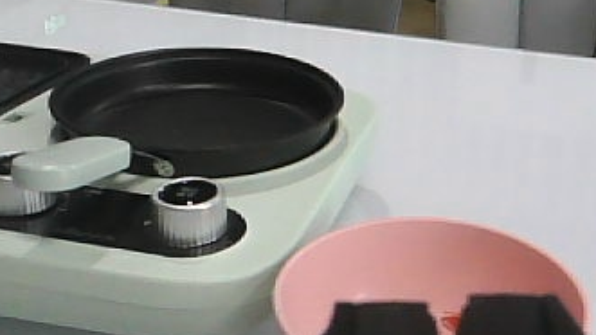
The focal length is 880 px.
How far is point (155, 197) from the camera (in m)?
0.391
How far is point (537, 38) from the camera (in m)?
1.338
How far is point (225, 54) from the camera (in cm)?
58.4
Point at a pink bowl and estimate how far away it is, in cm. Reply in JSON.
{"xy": [438, 262], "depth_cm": 42.7}
